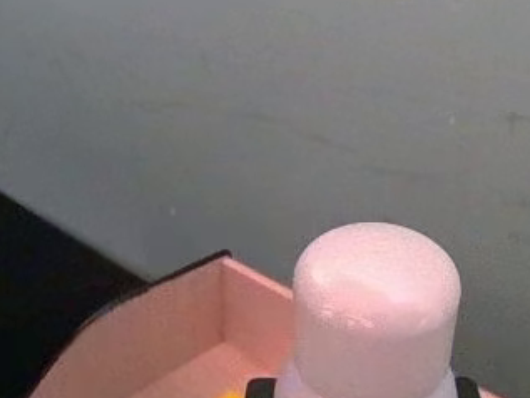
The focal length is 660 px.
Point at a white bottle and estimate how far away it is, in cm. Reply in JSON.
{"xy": [365, 392], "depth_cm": 12.5}
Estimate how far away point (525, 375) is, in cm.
36.0
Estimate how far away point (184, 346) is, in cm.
34.7
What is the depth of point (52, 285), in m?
0.568
